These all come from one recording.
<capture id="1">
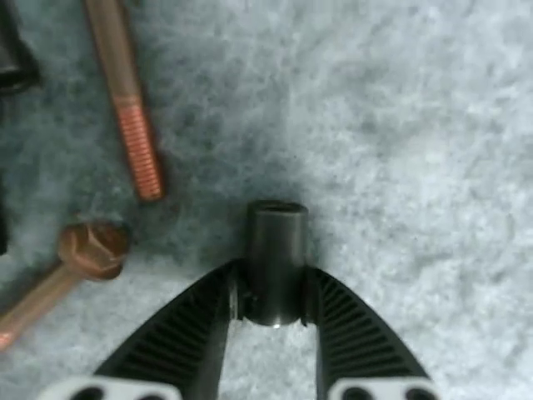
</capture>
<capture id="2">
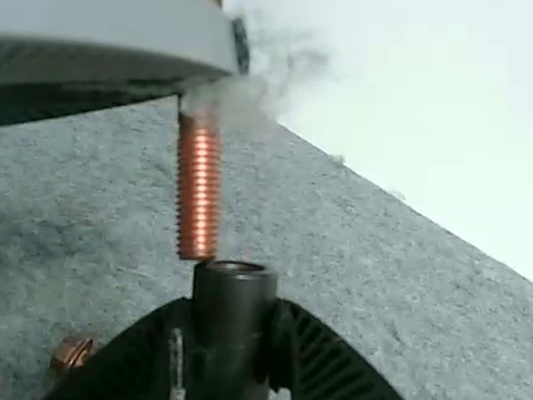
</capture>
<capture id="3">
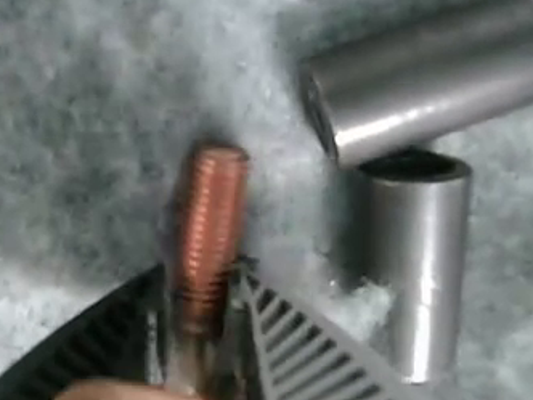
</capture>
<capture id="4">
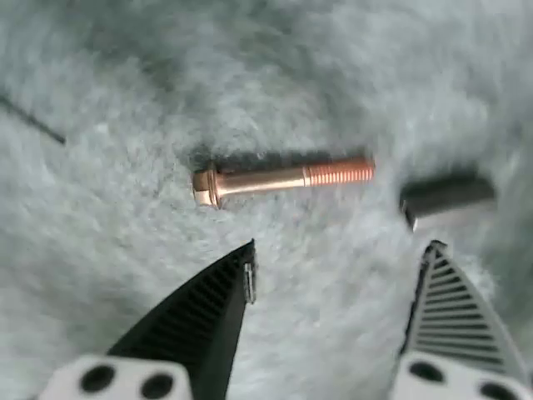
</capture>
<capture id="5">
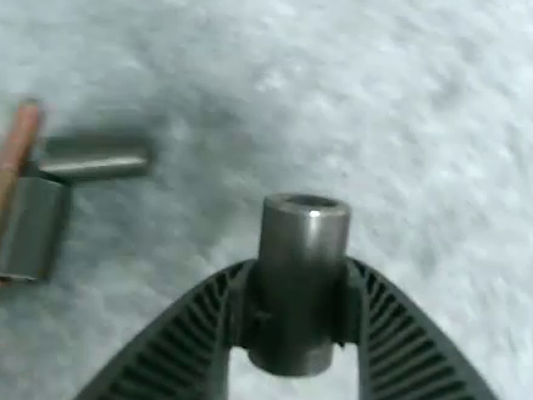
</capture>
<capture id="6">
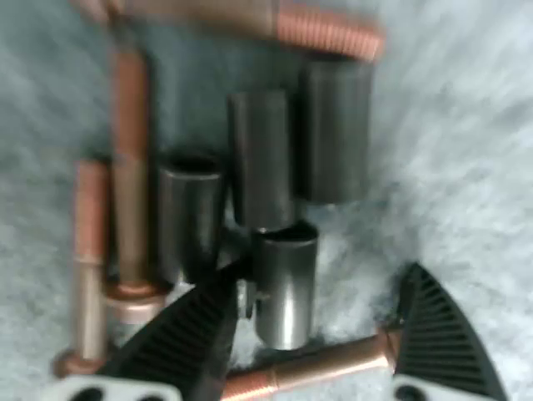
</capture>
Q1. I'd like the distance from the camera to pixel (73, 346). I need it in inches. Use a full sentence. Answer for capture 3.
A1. The camera sees pixel (73, 346) at a depth of 4.1 inches.

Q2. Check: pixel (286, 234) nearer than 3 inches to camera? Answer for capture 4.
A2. nope

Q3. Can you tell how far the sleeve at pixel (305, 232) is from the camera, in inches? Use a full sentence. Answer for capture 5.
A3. The z-distance from the camera to the sleeve at pixel (305, 232) is 4.5 inches.

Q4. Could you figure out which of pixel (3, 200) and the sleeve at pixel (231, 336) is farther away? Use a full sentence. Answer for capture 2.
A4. From the camera's viewpoint, the farther of pixel (3, 200) and the sleeve at pixel (231, 336) is pixel (3, 200).

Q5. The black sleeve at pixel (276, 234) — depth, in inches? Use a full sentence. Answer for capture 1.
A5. Relative to the camera, the black sleeve at pixel (276, 234) sits at a depth of 4.0 inches.

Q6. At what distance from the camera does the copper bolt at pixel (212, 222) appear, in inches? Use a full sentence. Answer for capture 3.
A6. Measured from the camera, the copper bolt at pixel (212, 222) is 4.5 inches away.

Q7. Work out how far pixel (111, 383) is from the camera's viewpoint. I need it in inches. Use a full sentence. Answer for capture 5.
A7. Looking through the camera, pixel (111, 383) is about 3.5 inches away.

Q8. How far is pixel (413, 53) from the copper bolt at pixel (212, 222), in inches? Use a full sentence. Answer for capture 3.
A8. Measured in 3D, the distance from pixel (413, 53) to the copper bolt at pixel (212, 222) is 1.5 inches.

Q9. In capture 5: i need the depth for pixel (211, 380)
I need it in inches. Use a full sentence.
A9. The distance between the lens and pixel (211, 380) is 3.7 inches.

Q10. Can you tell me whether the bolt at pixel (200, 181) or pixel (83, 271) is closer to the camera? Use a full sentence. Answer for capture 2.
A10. Of the bolt at pixel (200, 181) and pixel (83, 271), the camera is closer to the bolt at pixel (200, 181).

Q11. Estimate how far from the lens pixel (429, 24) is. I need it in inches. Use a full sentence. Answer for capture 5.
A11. Looking through the camera, pixel (429, 24) is about 9.1 inches away.

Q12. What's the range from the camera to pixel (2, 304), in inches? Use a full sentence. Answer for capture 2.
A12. Pixel (2, 304) sits 9.8 inches from the camera.

